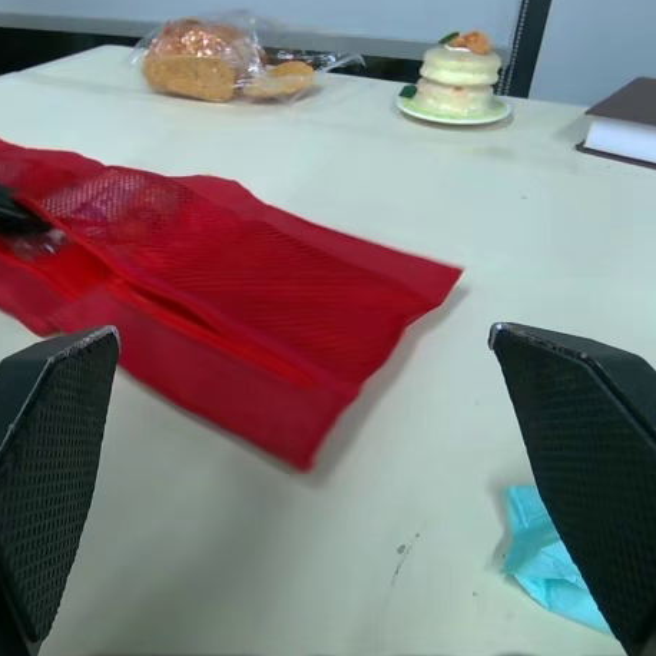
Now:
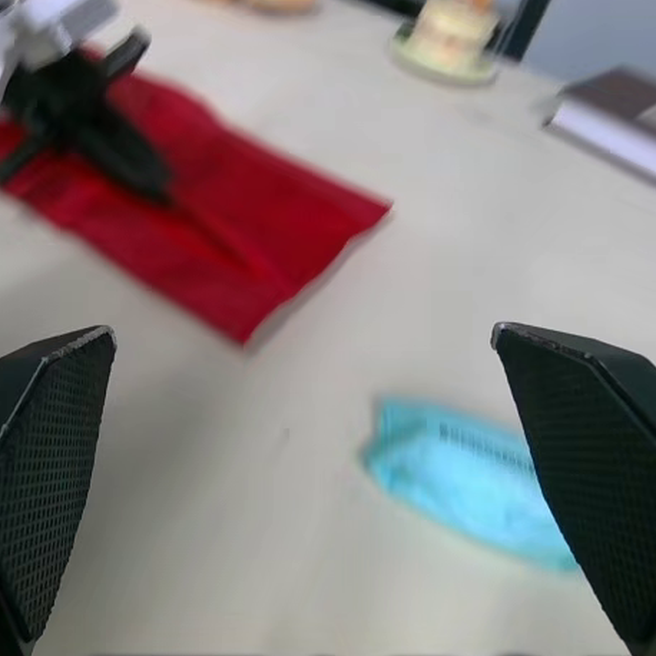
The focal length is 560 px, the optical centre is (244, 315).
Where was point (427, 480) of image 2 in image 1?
hidden
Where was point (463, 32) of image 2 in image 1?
[469, 79]
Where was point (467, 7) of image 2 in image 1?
[468, 55]
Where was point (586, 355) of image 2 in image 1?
on the gripper
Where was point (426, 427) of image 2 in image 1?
hidden
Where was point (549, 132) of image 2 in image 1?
[584, 155]
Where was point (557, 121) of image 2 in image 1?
[591, 142]
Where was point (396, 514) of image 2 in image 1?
[567, 636]
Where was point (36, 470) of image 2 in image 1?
on the gripper
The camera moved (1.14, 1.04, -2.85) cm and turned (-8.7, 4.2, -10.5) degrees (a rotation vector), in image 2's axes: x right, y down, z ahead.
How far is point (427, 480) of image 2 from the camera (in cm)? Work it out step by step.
In image 1: hidden, so can't triangulate
Depth ≈ 22.9 cm
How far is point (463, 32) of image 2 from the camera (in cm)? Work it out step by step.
In image 1: (469, 79)
Lens distortion: small
Corrected for the turn = (469, 79) rotated by (8.7, -4.2, 10.5) degrees = (486, 26)
Parallax in x = 486 - 463 = 23 px
Pixels from centre = 486 - 244 = 242 px
Depth = (focal length × move right - pixels from centre × move ahead) / parallax = (560 × 1.14 - 242 × (-2.85)) / 23 = (638.4 - (-689.7)) / 23 = 1328.1 / 23 = 57.7 cm
